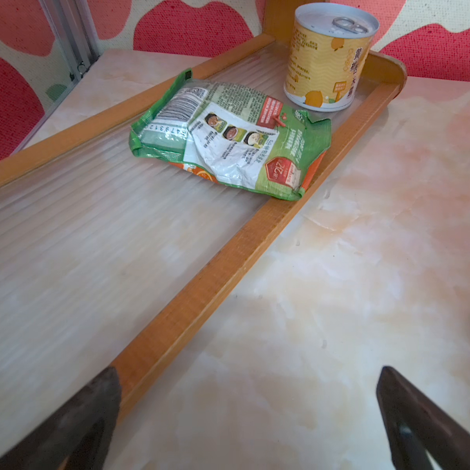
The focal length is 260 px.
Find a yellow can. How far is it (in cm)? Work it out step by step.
Location: (326, 57)
Endpoints: (289, 52), (364, 63)
Span in pixels = √((364 − 289)² + (63 − 52)²) = 76 px
Actual span ≈ 6.8 cm
Depth = focal length × actual span / span in pixels = 260 × 6.8 / 76 = 23.3 cm
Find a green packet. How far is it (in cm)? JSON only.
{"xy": [236, 134], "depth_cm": 20.5}
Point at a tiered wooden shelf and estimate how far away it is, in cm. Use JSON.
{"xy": [204, 280], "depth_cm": 15.0}
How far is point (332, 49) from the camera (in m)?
0.222
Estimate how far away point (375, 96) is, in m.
0.272
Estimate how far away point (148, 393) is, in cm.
13.5
